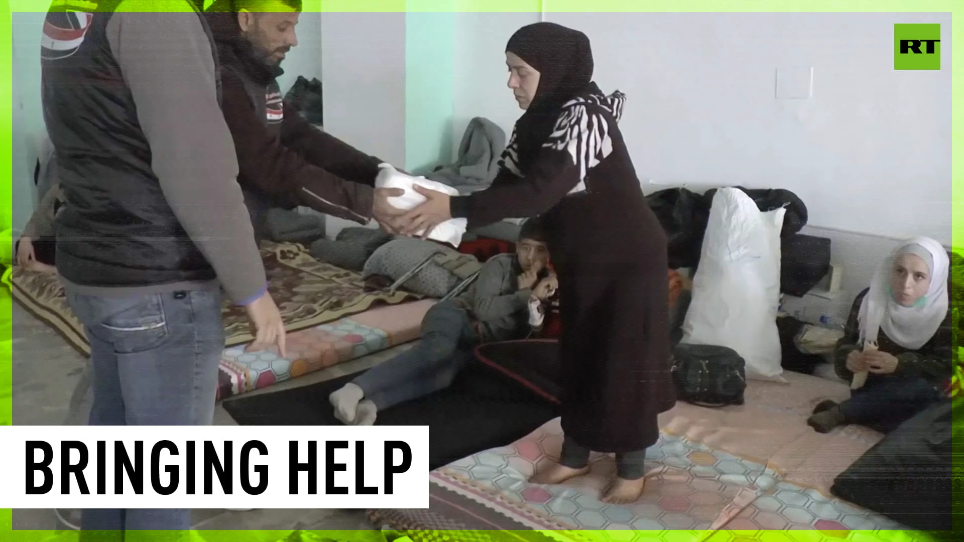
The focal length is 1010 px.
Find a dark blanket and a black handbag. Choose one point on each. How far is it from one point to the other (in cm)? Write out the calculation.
Dark blanket: pixel (444, 413), depth ~ 368.8 cm
Black handbag: pixel (709, 375), depth ~ 355.8 cm
Offset in the image plane ~ 95.4 cm
Depth offset = 368.8 - 355.8 = 13.0 cm
Straight-line distance = sqrt(offset in the image plane**2 + depth offset**2) = sqrt(95.4**2 + 13.0**2) = 96.3 cm
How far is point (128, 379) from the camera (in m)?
3.36
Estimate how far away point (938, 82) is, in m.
3.45
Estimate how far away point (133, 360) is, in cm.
333.0
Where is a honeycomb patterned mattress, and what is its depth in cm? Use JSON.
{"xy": [681, 478], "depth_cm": 362.7}
